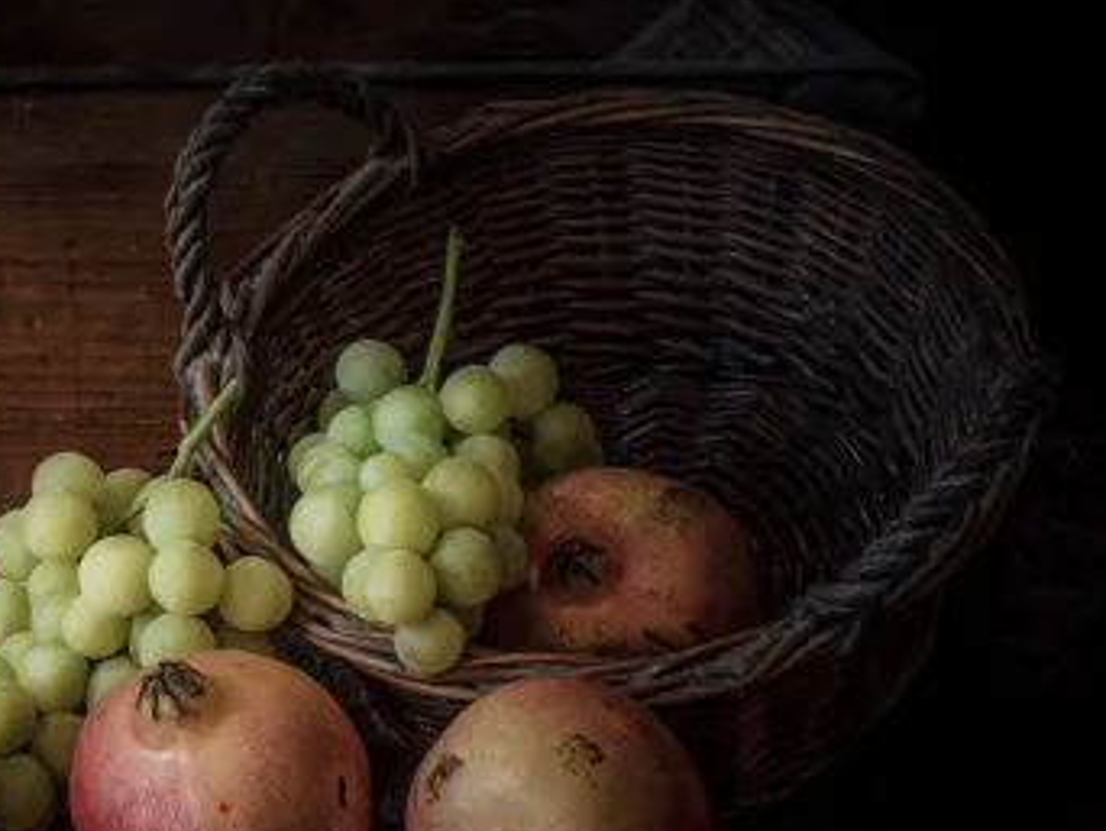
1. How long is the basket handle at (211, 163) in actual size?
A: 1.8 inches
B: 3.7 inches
B
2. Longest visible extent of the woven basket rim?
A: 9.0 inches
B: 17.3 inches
A
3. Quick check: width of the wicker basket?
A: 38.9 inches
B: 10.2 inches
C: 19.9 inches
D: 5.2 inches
B
